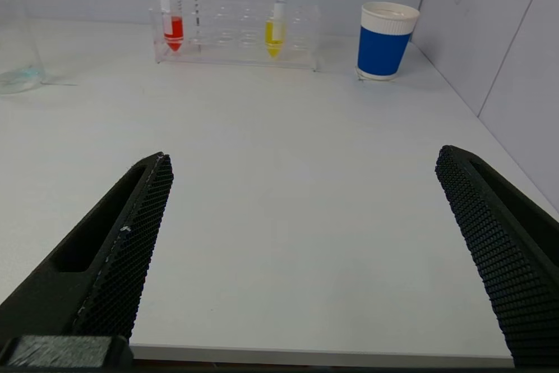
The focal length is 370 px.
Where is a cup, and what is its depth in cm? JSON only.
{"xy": [389, 18], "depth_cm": 46.1}
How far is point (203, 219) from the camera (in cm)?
29.1
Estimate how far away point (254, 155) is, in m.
0.365
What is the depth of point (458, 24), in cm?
51.2
